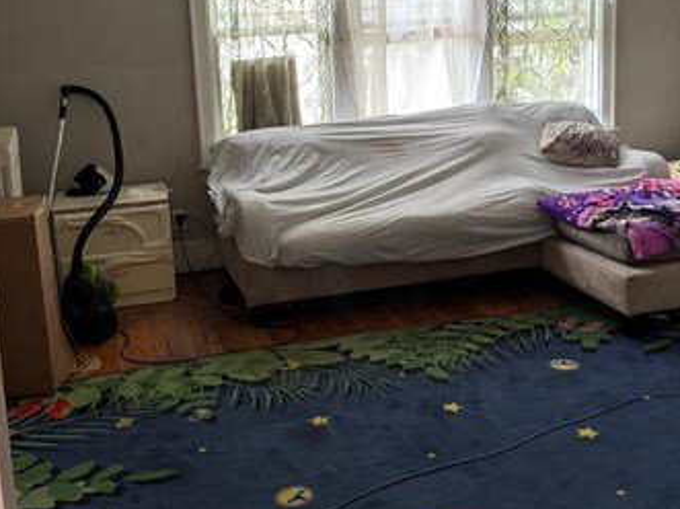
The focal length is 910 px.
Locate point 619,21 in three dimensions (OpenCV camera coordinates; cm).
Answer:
(165, -138, 528)

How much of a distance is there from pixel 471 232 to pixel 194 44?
1784mm

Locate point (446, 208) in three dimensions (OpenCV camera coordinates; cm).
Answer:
(48, -21, 412)

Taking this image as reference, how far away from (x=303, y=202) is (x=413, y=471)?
166cm

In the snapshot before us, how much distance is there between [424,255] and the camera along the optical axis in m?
4.06

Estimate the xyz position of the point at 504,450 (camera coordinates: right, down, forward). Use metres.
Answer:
(0.51, 0.61, 2.92)

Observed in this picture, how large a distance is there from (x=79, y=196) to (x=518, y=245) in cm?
214

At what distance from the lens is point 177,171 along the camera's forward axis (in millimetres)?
4840

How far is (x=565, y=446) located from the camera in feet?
9.63

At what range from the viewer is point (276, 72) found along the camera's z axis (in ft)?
15.8

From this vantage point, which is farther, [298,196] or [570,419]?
[298,196]

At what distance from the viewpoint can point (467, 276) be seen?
425cm

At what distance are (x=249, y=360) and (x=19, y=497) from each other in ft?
3.80

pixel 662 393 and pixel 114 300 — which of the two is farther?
pixel 114 300

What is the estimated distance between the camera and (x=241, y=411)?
326 centimetres

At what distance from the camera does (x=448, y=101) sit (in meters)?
5.14

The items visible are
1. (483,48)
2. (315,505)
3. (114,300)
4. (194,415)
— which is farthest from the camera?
(483,48)

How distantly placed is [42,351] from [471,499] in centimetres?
168

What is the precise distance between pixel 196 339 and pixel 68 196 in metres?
1.10

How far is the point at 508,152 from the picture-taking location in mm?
4725

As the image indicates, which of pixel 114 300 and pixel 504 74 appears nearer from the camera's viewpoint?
pixel 114 300

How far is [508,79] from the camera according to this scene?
523 centimetres

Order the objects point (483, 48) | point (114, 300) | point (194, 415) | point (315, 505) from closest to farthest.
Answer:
1. point (315, 505)
2. point (194, 415)
3. point (114, 300)
4. point (483, 48)
